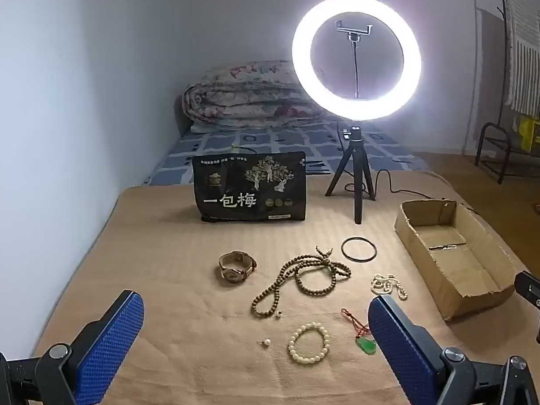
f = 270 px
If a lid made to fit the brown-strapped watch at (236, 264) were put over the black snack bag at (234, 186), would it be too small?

yes

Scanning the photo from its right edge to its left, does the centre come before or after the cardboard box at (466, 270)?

after

